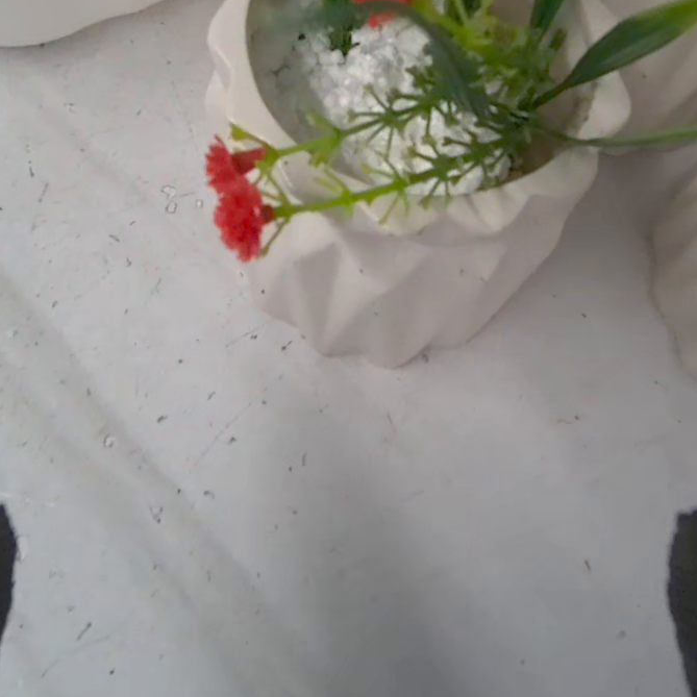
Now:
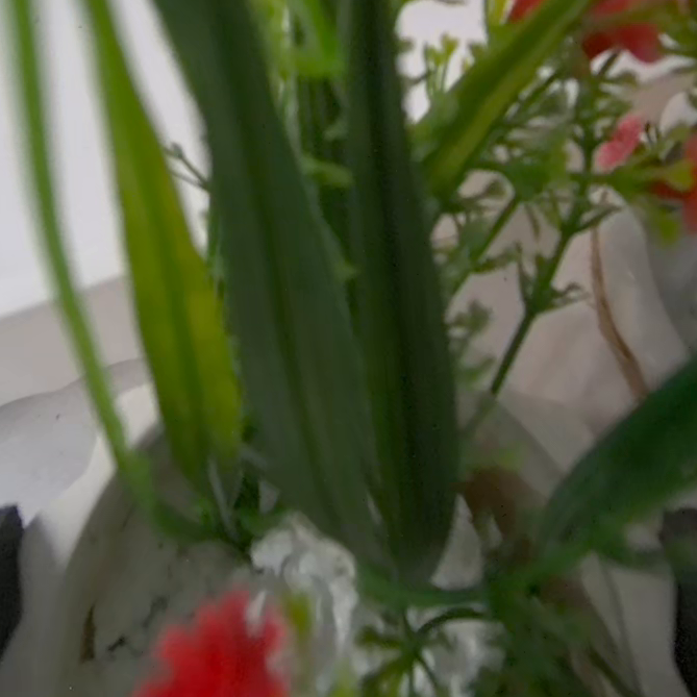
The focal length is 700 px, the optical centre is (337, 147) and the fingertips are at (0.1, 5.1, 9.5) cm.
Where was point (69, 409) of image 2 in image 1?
[141, 35]
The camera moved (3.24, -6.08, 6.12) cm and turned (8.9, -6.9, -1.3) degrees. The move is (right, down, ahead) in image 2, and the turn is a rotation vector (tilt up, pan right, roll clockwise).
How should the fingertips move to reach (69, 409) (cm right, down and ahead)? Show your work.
Match in image 1: (141, 35)
Lens distortion: small, but non-square pixels can throw off triangulation
Depth ≈ 17.9 cm
Right of the camera ≈ -6.8 cm
Down from the camera ≈ 6.2 cm
From the fingertips = (right, down, depth) − fingertips = (-6.8, 6.2, 17.9) − (0.1, 5.1, 9.5) = (-6.9, 1.1, 8.4) cm
If I closed now, would that point be between the fingertips? no
